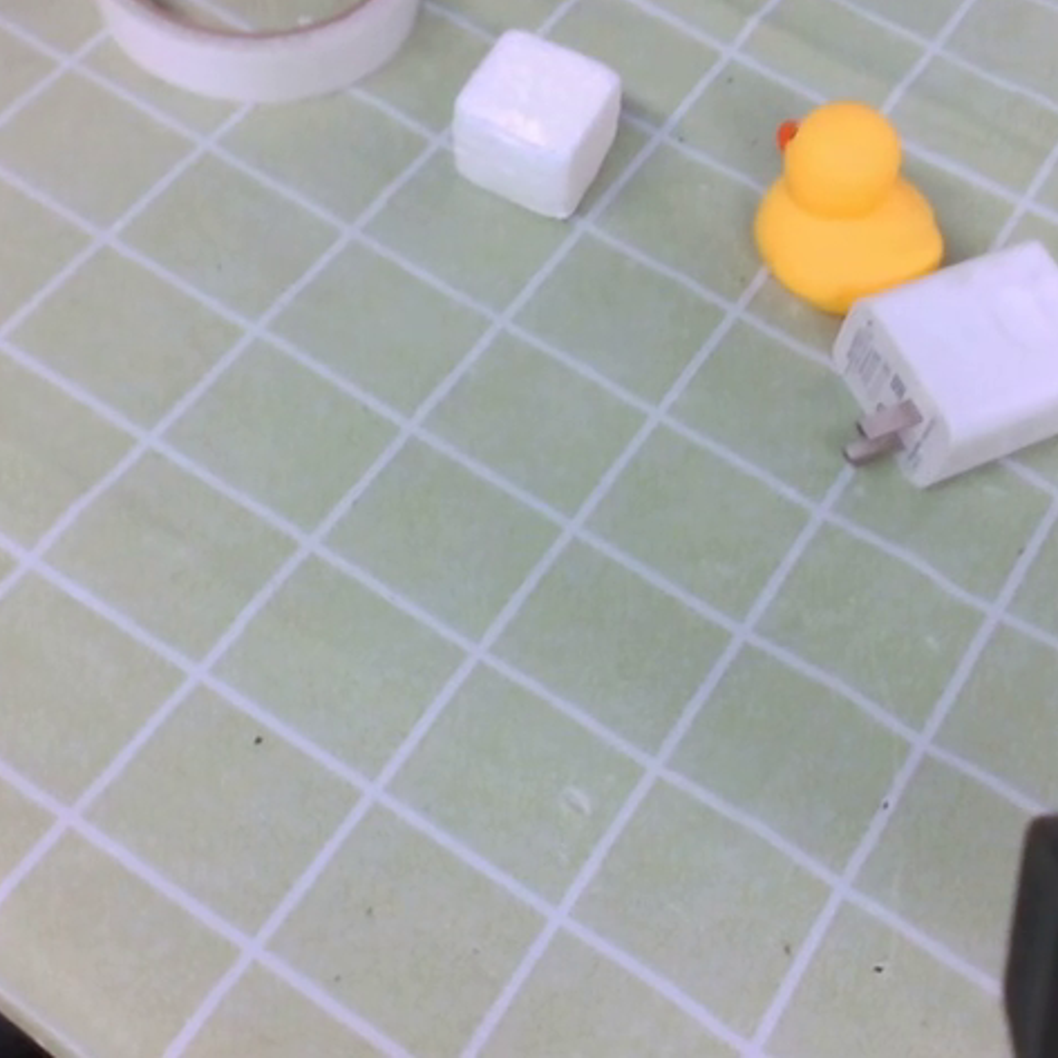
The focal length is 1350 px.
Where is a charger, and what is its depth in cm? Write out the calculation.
Position in the image: (983, 361)
Endpoints: (932, 274), (1004, 455)
Apparent span = √((1004 - 932)² + (455 - 274)²) = 195 px
Physical span ≈ 5.0 cm
Depth = focal length · physical span / apparent span = 1350 · 5.0 / 195 = 34.6 cm
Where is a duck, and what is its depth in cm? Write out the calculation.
Position in the image: (846, 206)
Endpoints: (757, 245), (901, 177)
Apparent span = √((901 - 757)² + (245 - 177)²) = 159 px
Physical span ≈ 4.1 cm
Depth = focal length · physical span / apparent span = 1350 · 4.1 / 159 = 34.8 cm
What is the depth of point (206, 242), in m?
0.370
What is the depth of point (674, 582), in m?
0.338
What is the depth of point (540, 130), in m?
0.361
